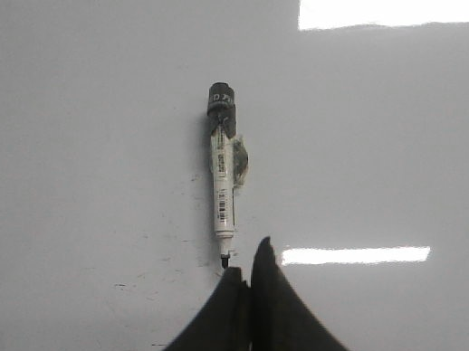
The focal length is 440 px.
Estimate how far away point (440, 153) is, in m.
0.348
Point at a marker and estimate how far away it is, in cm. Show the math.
Position in the image: (228, 151)
Endpoints: (223, 83), (233, 237)
Size in the image = √((233 - 223)² + (237 - 83)²) = 154 px
Real size ≈ 11.4 cm
Depth = focal length · real size / size in the image = 440 · 11.4 / 154 = 32.6 cm
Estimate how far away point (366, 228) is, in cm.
33.8
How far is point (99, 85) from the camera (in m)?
0.357
